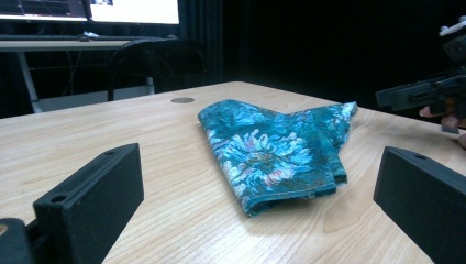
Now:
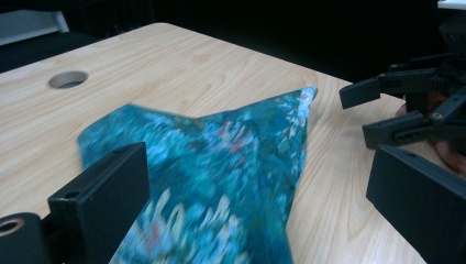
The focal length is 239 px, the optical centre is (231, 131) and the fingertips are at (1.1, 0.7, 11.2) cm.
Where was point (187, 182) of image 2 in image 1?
[269, 126]
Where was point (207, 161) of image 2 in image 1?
[281, 120]
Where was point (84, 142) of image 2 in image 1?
[204, 112]
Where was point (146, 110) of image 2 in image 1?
[240, 102]
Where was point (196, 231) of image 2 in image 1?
[276, 142]
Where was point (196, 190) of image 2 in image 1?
[275, 130]
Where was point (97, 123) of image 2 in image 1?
[211, 105]
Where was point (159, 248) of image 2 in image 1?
[254, 148]
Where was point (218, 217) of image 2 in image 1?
[289, 138]
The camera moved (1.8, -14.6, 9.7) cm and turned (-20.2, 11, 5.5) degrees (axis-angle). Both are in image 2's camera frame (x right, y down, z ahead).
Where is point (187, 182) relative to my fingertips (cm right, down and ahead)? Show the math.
In image 1: (269, 126)
Lens distortion: small
With the camera's turn undone = (269, 126) rotated by (20.2, -11, -5.5) degrees = (219, 36)
Disparity in y = 36 - 182 = -146 px
Pixels from centre = 36 - 131 = -95 px
Depth = (focal length * move down - pixels from centre * move ahead) / disparity = (239 * (-14.6) - (-95) * 9.7) / (-146) = (-3489.4 - (-921.5)) / (-146) = -2567.9 / (-146) = 17.6 cm
Right of the camera = (x - centre x) * depth / focal length = (187 - 231) * 17.6 / 239 = -3.2 cm
Down from the camera = (y - centre y) * depth / focal length = (182 - 131) * 17.6 / 239 = 3.8 cm
Offset = (right, down, depth) - fingertips = (-3.2, 3.8, 17.6) - (1.1, 0.7, 11.2) = (-4.3, 3.1, 6.4) cm
Between the fingers? no
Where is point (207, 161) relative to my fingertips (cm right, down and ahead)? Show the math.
In image 1: (281, 120)
Lens distortion: small
With the camera's turn undone = (281, 120) rotated by (20.2, -11, -5.5) degrees = (231, 29)
Disparity in y = 29 - 161 = -132 px
Pixels from centre = 29 - 131 = -102 px
Depth = (focal length * move down - pixels from centre * move ahead) / disparity = (239 * (-14.6) - (-102) * 9.7) / (-132) = (-3489.4 - (-989.4)) / (-132) = -2500 / (-132) = 18.9 cm
Right of the camera = (x - centre x) * depth / focal length = (207 - 231) * 18.9 / 239 = -1.9 cm
Down from the camera = (y - centre y) * depth / focal length = (161 - 131) * 18.9 / 239 = 2.4 cm
Offset = (right, down, depth) - fingertips = (-1.9, 2.4, 18.9) - (1.1, 0.7, 11.2) = (-3.0, 1.7, 7.7) cm
Between the fingers? no
